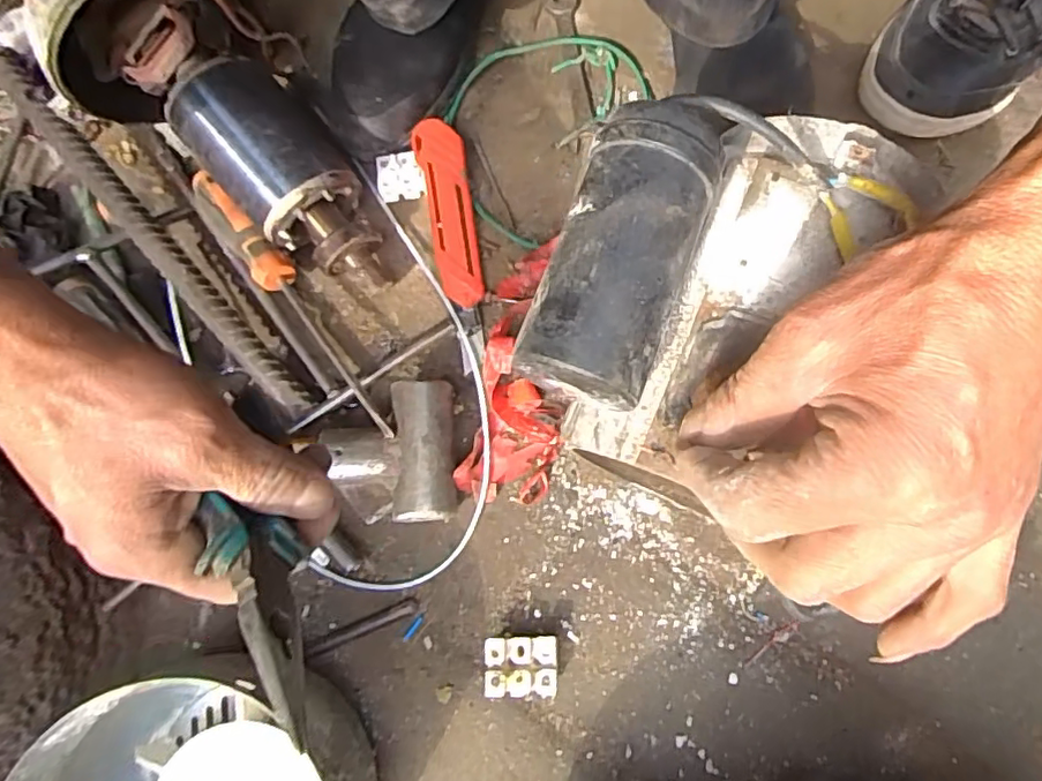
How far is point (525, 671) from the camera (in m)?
0.40
